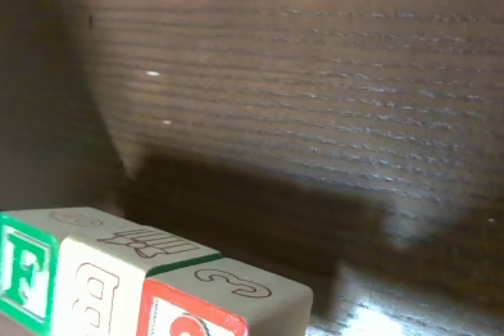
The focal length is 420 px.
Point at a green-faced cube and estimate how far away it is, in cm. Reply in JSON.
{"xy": [32, 231], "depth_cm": 11.4}
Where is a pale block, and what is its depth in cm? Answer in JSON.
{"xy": [226, 309], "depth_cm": 8.6}
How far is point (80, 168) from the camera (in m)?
0.169
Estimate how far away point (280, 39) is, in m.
0.121
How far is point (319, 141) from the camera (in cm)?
11.9
